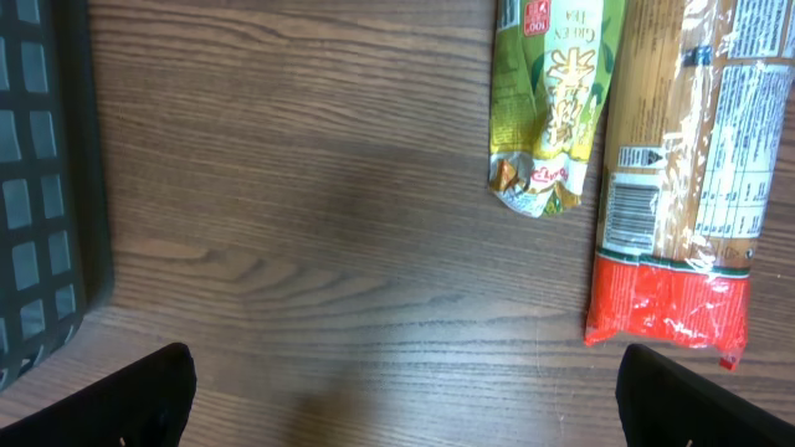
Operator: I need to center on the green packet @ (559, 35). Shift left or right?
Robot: Right.
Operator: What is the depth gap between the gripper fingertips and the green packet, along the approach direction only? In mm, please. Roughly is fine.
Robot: Approx. 135 millimeters.
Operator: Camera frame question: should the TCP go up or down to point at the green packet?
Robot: Up.
